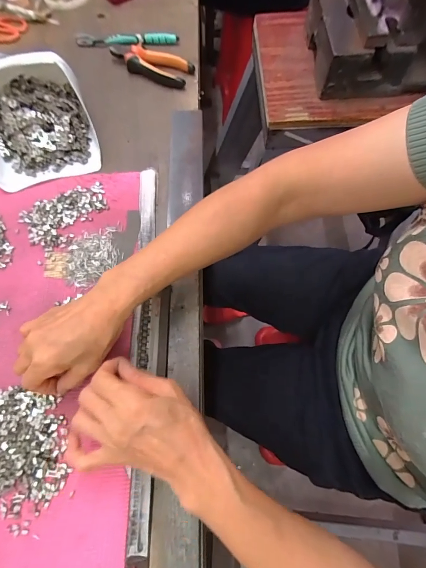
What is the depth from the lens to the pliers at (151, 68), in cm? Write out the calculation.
Opposite edges: (112, 46), (192, 75)
True span across the view ≈ 14.5 cm
Span in pixels = √((192 - 112)² + (75 - 46)²) = 85 px
Focal length ≈ 320 px
Distance from the camera = focal length · true span / span in pixels = 320 · 14.5 / 85 = 54.6 cm
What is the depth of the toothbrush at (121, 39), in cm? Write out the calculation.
Opposite edges: (76, 40), (179, 39)
True span across the view ≈ 18.7 cm
Span in pixels = √((179 - 76)² + (40 - 39)²) = 103 px
Distance from the camera = focal length · true span / span in pixels = 320 · 18.7 / 103 = 58.1 cm
